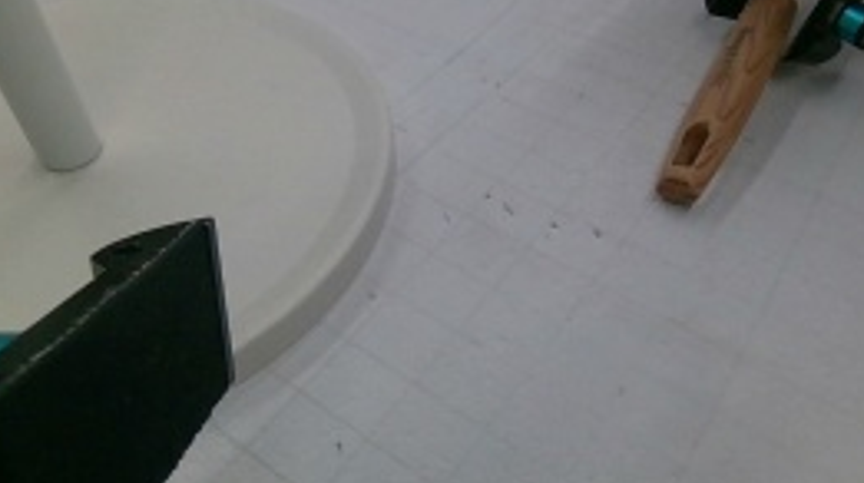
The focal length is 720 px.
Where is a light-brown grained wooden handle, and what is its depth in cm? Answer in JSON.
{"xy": [756, 41], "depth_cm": 28.4}
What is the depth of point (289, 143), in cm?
24.7
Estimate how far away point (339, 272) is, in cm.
21.3
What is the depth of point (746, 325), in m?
0.215
